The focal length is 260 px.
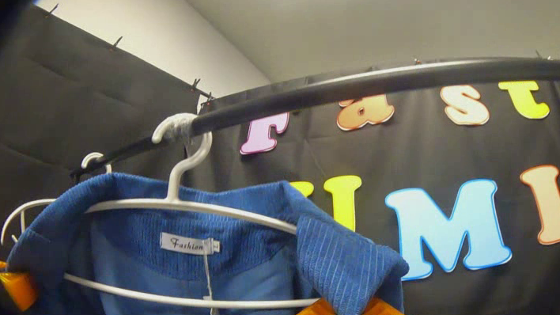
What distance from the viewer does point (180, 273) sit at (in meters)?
0.214

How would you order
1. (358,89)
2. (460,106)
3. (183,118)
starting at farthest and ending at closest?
(460,106) > (183,118) > (358,89)

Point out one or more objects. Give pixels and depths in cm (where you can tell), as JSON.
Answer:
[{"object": "rail", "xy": [410, 77], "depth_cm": 13.8}, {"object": "white hanger", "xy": [188, 208]}]

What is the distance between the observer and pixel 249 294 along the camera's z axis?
0.208 meters

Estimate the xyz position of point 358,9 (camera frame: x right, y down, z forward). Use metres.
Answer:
(0.544, -1.417, 1.698)

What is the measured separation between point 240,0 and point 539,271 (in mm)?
2557

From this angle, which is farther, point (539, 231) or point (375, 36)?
point (375, 36)

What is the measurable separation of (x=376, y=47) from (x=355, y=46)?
0.211 meters

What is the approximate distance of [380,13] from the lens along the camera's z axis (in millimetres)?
1700

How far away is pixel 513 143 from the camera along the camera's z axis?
58.4 cm

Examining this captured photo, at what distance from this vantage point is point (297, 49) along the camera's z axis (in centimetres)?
232.0

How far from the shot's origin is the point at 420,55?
6.851ft

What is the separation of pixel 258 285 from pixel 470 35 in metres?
2.639

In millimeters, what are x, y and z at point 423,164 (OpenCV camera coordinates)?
(464, 21, 728)

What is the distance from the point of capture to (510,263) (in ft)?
1.384

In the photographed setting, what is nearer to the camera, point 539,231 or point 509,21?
point 539,231

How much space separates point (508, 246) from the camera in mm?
449

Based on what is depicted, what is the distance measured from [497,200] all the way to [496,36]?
2190mm
